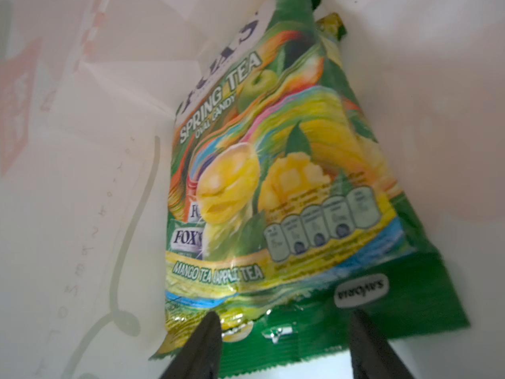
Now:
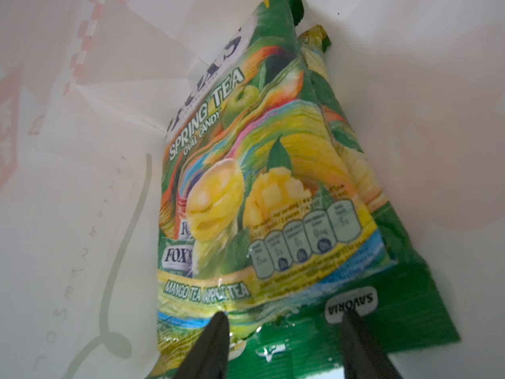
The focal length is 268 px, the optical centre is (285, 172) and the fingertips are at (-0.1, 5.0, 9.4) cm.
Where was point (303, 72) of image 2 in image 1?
[323, 58]
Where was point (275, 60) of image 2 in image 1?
[294, 45]
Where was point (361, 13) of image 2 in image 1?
[379, 4]
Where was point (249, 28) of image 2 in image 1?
[267, 11]
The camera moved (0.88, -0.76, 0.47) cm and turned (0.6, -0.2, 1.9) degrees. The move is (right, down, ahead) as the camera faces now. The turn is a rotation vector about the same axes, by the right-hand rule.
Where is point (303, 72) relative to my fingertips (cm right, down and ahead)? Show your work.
Same point in image 1: (323, 58)
Lens distortion: small
Without the rotation = (323, 58) rotated by (-0.6, 0.2, -1.9) degrees = (320, 60)
Disparity in x = 320 - 303 = 17 px
Pixels from centre = 320 - 285 = 35 px
Depth = (focal length * move right - pixels from centre * move ahead) / disparity = (268 * 0.88 - 35 * 0.47) / 17 = (235.84 - 16.45) / 17 = 219.39 / 17 = 12.9 cm
Right of the camera ≈ 0.8 cm
Down from the camera ≈ -4.5 cm
From the fingertips = (right, down, depth) - fingertips = (0.8, -4.5, 12.9) - (-0.1, 5.0, 9.4) = (0.9, -9.5, 3.5) cm
Would closing now pinch that exact spot? no
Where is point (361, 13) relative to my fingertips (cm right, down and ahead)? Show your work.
Same point in image 1: (379, 4)
Lens distortion: small
Without the rotation = (379, 4) rotated by (-0.6, 0.2, -1.9) degrees = (374, 5)
Disparity in x = 374 - 361 = 13 px
Pixels from centre = 374 - 285 = 89 px
Depth = (focal length * move right - pixels from centre * move ahead) / disparity = (268 * 0.88 - 89 * 0.47) / 13 = (235.84 - 41.83) / 13 = 194.01 / 13 = 14.9 cm
Right of the camera ≈ 4.2 cm
Down from the camera ≈ -8.3 cm
From the fingertips = (right, down, depth) - fingertips = (4.2, -8.3, 14.9) - (-0.1, 5.0, 9.4) = (4.3, -13.3, 5.5) cm
Would closing now pinch that exact spot? no
